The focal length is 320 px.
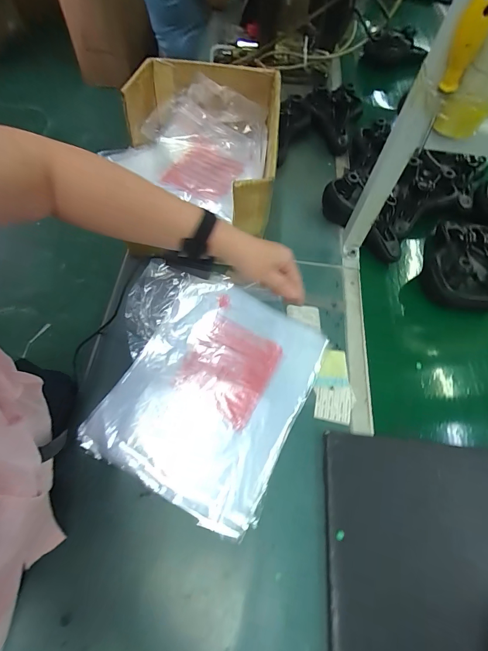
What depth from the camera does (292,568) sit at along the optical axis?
48.8 cm

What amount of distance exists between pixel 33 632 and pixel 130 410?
0.30 m

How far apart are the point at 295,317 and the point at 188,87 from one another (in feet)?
1.88

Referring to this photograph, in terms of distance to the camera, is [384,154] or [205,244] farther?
[384,154]

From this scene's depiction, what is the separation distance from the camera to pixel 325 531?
1.678ft

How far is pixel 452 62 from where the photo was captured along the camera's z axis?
1.453ft

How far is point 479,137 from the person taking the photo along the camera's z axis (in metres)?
0.55

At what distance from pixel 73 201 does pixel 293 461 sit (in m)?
0.50

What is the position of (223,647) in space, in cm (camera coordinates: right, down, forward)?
(-2.8, 44.1, 44.5)

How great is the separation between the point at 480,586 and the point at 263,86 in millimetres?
1002

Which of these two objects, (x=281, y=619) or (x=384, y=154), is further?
(x=384, y=154)

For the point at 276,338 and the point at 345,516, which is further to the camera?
the point at 276,338

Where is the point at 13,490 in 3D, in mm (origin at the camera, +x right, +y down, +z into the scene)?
(-174, 125, 245)

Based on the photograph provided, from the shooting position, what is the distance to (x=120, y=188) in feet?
1.13

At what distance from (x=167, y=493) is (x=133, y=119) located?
752 millimetres

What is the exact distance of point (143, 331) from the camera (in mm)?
631

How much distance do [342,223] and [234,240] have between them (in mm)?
494

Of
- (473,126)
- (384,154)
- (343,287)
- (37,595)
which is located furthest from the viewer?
(343,287)

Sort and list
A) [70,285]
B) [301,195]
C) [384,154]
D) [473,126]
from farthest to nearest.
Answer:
[70,285] > [301,195] > [384,154] > [473,126]

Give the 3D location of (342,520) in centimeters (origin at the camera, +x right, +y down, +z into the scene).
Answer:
(15.7, 31.2, 52.0)

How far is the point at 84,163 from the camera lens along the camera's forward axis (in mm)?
324

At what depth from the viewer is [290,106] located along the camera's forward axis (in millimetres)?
886

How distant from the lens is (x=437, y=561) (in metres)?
0.50
